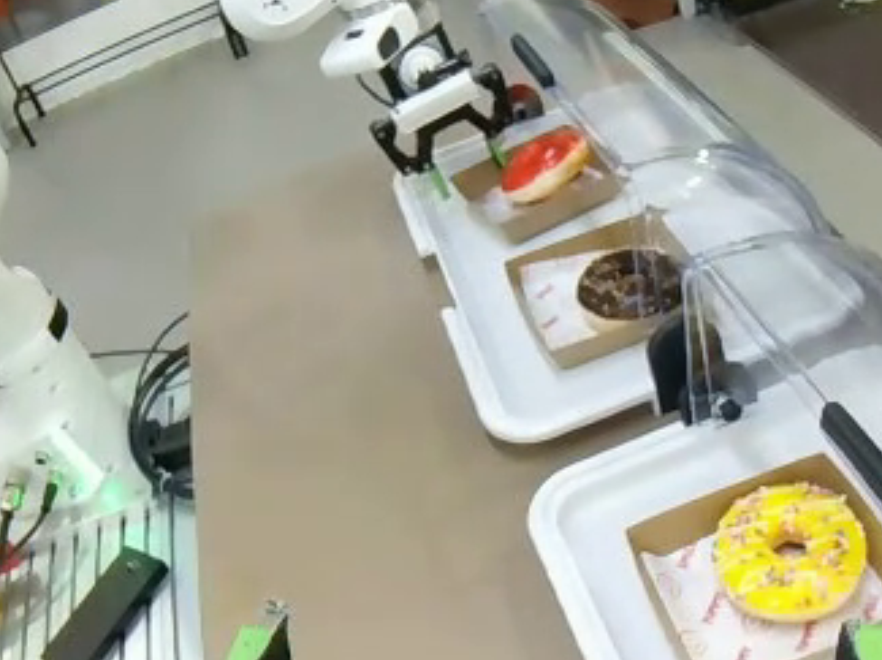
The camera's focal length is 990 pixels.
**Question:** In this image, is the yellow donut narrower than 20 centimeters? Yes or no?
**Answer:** Yes

